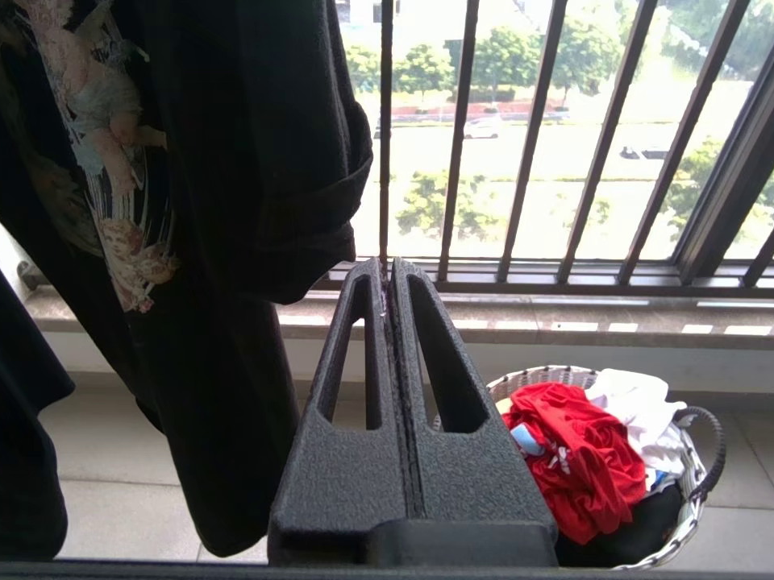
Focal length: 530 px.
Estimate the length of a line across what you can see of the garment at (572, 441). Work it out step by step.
Actual size ≈ 23.9 cm
Edges: (543, 383), (617, 528)
Size in the image = √((617 - 543)² + (528 - 383)²) = 163 px
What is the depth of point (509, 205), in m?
1.026
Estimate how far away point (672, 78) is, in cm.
84.1
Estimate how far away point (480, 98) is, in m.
0.883
